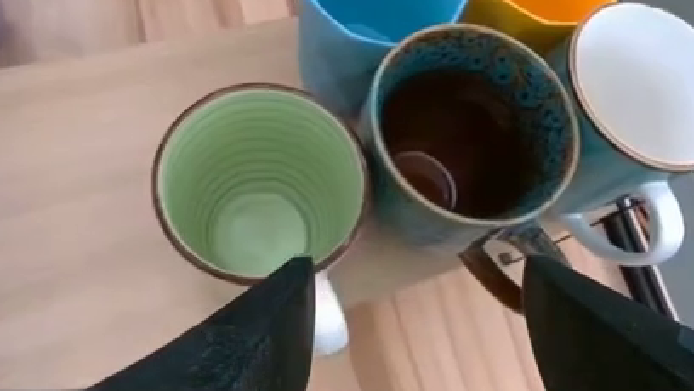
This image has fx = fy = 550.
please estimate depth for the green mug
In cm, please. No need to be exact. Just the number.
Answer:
26
